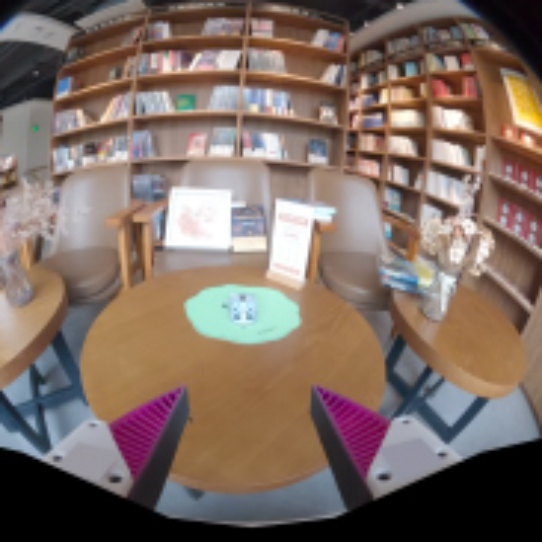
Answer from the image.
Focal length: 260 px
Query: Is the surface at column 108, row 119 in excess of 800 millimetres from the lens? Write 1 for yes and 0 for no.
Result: 1
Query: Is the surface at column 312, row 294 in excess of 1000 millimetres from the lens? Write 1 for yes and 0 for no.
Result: 0
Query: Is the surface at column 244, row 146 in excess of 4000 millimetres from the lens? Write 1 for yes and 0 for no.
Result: 0
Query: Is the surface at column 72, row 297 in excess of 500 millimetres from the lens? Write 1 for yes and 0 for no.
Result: 1
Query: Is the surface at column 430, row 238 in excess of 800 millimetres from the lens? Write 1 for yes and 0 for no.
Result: 0
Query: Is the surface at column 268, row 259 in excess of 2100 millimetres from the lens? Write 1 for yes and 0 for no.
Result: 0
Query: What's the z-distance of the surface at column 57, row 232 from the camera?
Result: 995 millimetres
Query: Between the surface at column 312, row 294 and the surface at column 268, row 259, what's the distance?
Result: 473 millimetres
